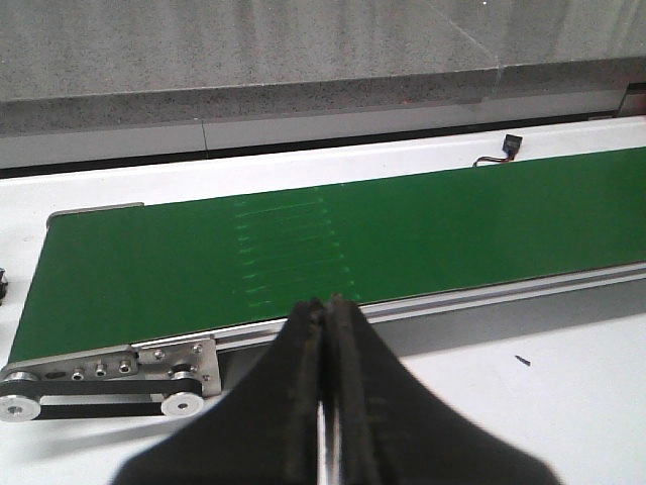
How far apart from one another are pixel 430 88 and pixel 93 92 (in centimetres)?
39.3

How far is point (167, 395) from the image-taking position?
1.079 ft

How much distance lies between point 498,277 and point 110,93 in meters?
0.440

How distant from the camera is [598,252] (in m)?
0.402

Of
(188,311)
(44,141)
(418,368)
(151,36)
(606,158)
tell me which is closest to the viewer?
(188,311)

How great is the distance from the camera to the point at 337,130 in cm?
64.8

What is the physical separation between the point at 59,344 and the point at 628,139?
0.711 meters

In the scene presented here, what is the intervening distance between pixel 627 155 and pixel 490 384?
11.57 inches

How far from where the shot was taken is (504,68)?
62.6 centimetres

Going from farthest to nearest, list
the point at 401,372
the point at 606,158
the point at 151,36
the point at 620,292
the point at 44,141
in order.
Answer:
the point at 151,36, the point at 44,141, the point at 606,158, the point at 620,292, the point at 401,372

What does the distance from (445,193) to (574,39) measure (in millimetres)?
411

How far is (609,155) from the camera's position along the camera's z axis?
512 mm

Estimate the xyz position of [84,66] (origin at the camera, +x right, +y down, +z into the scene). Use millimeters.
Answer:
(-286, -184, 596)

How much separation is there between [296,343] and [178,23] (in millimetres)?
736

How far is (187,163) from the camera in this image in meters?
0.616

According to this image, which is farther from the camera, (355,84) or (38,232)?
(355,84)

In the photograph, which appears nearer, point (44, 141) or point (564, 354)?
point (564, 354)

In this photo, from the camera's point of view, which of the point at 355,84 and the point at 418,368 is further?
the point at 355,84

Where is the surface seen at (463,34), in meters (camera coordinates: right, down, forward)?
(0.201, -0.266, 0.714)

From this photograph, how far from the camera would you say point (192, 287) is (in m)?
0.366

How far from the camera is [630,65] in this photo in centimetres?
66.4

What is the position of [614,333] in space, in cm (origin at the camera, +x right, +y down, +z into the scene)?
(24.9, 9.7, 42.8)

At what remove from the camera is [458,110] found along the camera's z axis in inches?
26.35
